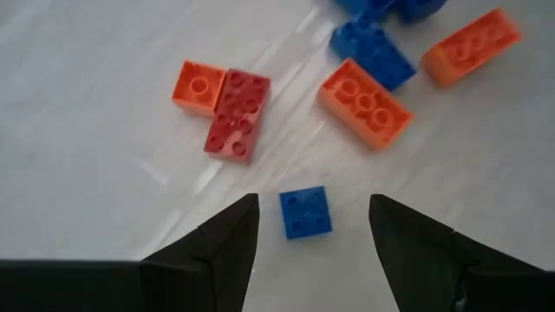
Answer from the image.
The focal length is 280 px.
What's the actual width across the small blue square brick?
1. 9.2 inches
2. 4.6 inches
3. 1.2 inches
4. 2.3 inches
3
